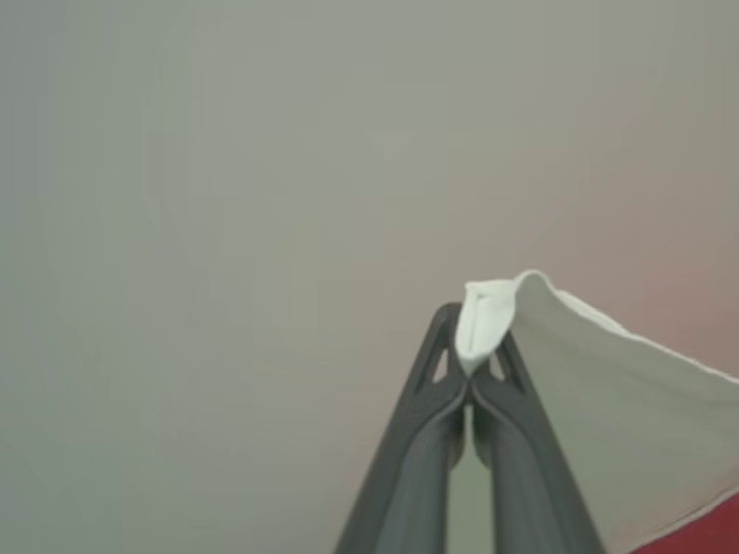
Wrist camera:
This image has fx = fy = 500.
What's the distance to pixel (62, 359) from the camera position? 11.7 inches
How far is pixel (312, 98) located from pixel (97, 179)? 4.4 inches
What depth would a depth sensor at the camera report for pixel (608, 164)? 10.7 inches
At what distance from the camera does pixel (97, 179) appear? 10.2 inches
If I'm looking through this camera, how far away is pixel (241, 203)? 10.6 inches
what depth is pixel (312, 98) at 9.8 inches
